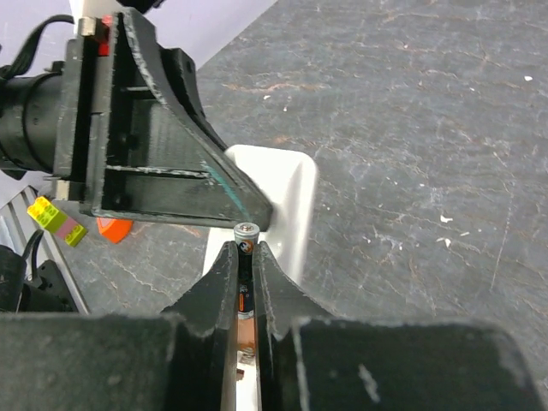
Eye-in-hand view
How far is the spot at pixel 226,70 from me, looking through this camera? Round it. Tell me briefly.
The z-distance from the camera to the spot at pixel 226,70 is 25 inches.
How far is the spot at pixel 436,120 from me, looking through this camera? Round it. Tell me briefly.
The z-distance from the camera to the spot at pixel 436,120 is 17 inches.
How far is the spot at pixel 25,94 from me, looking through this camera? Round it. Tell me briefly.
The z-distance from the camera to the spot at pixel 25,94 is 7 inches.
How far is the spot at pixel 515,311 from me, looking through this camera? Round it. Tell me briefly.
The z-distance from the camera to the spot at pixel 515,311 is 12 inches.
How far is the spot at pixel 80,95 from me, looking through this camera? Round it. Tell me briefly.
The z-distance from the camera to the spot at pixel 80,95 is 7 inches.
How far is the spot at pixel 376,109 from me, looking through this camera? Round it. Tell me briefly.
The z-distance from the camera to the spot at pixel 376,109 is 19 inches.
